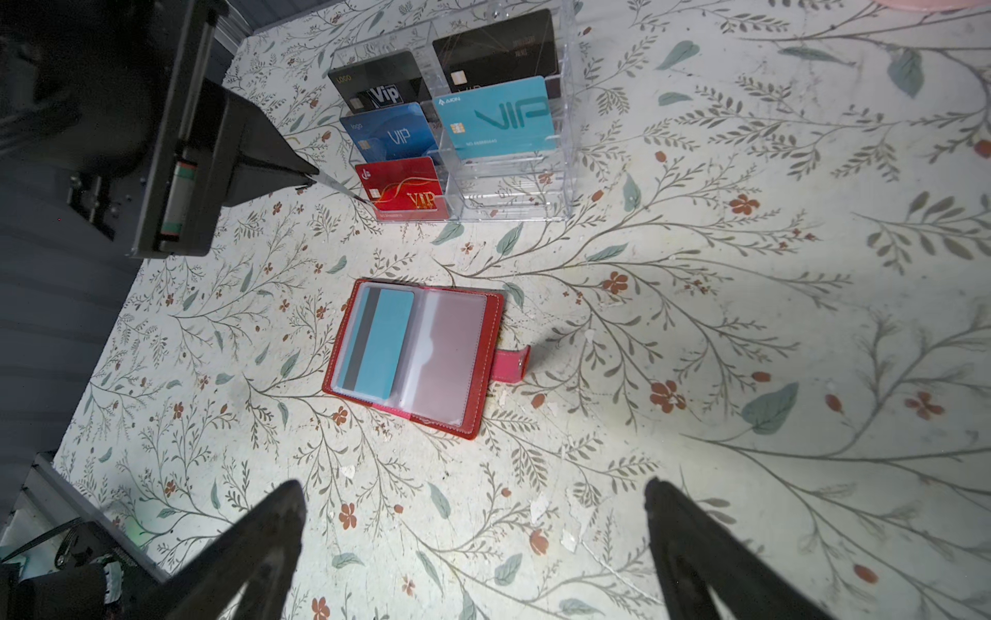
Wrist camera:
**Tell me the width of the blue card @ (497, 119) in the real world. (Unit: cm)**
5 centimeters.

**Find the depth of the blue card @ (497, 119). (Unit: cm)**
26 centimeters.

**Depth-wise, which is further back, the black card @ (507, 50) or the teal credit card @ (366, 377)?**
The teal credit card.

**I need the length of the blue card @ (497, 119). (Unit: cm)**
8 centimeters.

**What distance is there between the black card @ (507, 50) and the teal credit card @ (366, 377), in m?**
0.25 meters.

